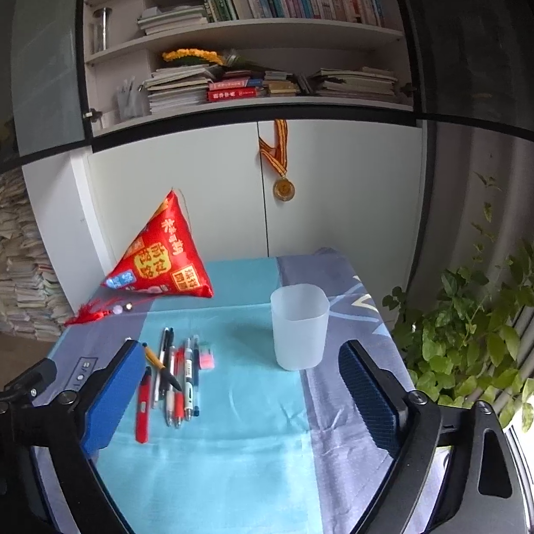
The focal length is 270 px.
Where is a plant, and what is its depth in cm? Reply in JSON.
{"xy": [458, 348], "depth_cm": 43.1}
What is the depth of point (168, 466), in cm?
22.4
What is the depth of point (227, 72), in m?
0.698
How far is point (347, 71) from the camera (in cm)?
62.7
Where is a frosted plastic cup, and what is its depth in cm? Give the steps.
Position in the image: (298, 307)
Edge pixels: (298, 284), (305, 369)
Size in the image = sqrt((305 - 298)^2 + (369 - 284)^2) = 85 px
Real size: about 11.3 cm
Depth = focal length * real size / size in the image = 270 * 11.3 / 85 = 35.9 cm
